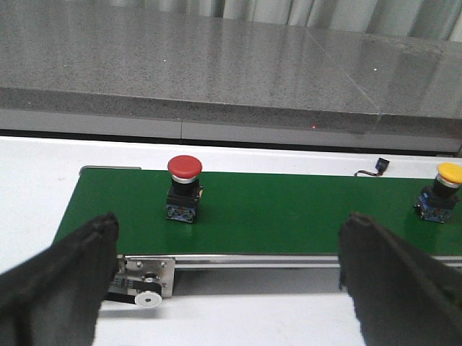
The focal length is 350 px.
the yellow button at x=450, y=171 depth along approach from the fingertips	0.313m
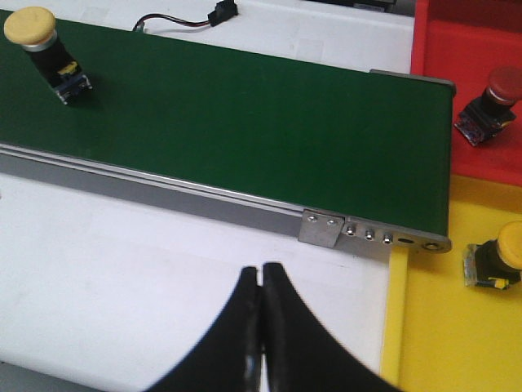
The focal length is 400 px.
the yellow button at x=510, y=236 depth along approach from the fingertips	0.159m
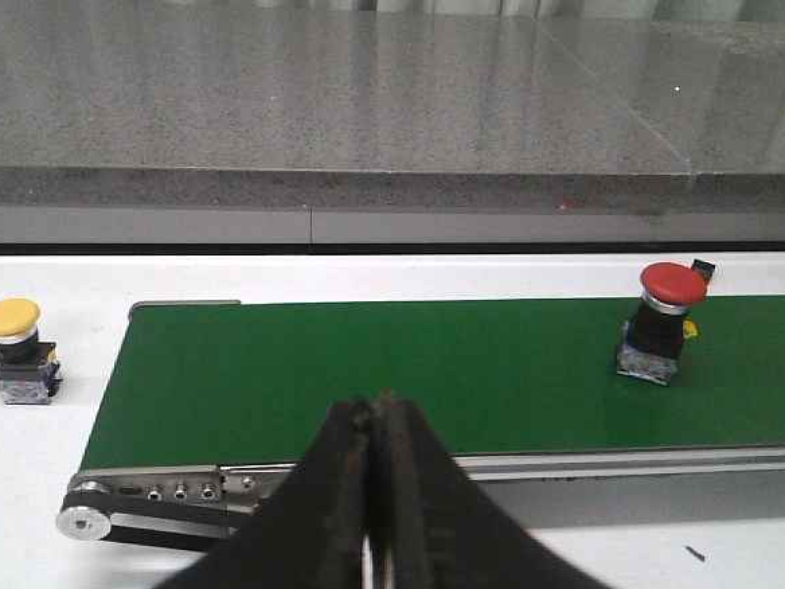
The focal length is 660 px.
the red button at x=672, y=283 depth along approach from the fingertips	0.295m
